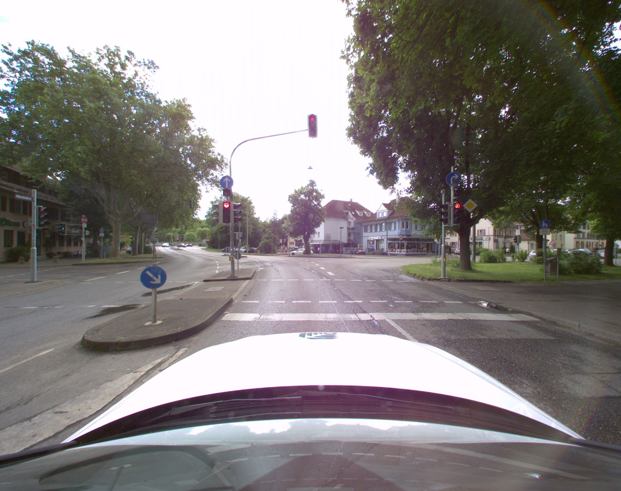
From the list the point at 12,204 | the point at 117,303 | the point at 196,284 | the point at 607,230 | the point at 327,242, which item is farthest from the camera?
the point at 327,242

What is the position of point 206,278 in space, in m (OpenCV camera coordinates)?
(-5.38, 1.67, 11.54)

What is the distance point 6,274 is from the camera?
14104 millimetres

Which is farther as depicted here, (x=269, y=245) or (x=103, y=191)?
(x=269, y=245)

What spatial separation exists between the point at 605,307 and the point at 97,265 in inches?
1124

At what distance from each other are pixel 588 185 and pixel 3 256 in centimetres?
4554

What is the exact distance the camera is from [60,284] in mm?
9914

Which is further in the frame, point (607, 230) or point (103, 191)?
point (103, 191)

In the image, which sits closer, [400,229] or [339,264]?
[339,264]

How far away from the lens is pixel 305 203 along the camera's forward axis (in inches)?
1319

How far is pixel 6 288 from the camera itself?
9013mm

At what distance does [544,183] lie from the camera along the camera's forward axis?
9.00 meters

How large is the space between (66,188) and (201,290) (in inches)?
1078

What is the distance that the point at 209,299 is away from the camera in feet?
19.6

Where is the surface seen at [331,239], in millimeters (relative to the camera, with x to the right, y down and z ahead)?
(4257, -1193, 57515)

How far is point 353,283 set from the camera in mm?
9490

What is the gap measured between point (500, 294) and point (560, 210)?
28.6m

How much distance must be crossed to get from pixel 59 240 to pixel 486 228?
72.9 meters

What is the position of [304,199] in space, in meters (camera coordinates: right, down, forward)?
(-1.52, -6.57, 34.55)

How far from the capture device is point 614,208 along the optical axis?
1680 centimetres

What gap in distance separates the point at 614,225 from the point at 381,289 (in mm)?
21495

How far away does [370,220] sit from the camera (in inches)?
2029

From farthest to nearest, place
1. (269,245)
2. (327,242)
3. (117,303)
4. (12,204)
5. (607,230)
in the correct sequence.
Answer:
(327,242), (269,245), (12,204), (607,230), (117,303)
